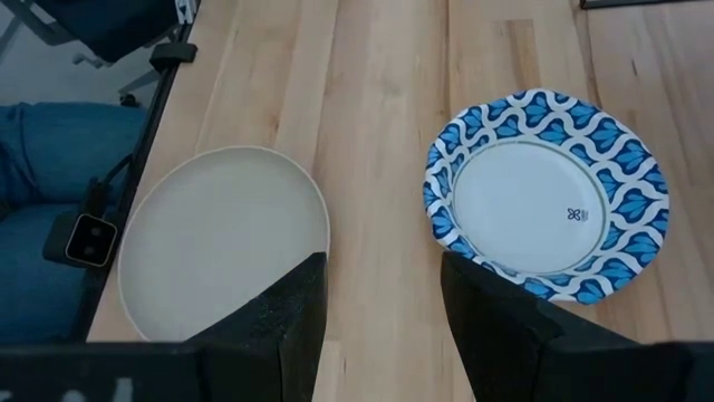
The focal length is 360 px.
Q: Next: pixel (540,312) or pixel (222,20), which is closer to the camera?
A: pixel (540,312)
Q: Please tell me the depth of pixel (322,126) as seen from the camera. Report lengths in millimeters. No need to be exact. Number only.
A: 393
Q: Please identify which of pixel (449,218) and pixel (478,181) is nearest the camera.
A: pixel (449,218)
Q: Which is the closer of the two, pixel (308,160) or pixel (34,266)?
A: pixel (308,160)
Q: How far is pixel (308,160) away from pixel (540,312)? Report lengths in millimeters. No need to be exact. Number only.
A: 329
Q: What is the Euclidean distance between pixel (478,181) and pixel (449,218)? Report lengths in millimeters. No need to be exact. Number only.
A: 69
